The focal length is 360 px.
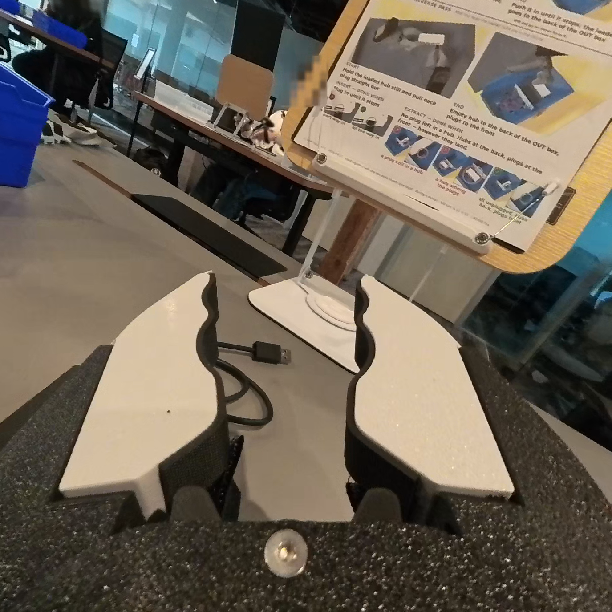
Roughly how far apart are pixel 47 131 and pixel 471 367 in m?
0.716

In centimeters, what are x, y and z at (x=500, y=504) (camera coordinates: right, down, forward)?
(3.1, 3.2, 6.0)

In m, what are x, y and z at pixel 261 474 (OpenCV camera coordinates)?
(-0.027, 0.098, 0.208)

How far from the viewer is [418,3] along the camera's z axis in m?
0.403

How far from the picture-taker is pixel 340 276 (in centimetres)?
263.2

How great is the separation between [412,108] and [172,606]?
1.501 feet

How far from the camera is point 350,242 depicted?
2568 millimetres

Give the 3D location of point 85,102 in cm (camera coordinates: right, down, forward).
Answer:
(-191.5, -175.7, 298.5)

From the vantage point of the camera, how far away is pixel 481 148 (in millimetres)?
385

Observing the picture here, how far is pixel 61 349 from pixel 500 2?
0.524 m

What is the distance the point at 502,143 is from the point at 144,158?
2615 mm

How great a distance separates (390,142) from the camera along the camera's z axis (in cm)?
40.4

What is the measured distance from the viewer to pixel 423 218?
384mm

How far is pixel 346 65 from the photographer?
419 millimetres

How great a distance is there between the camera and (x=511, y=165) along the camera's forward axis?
0.379 m

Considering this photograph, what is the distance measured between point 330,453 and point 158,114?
7.509ft

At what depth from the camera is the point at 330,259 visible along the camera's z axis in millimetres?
2653
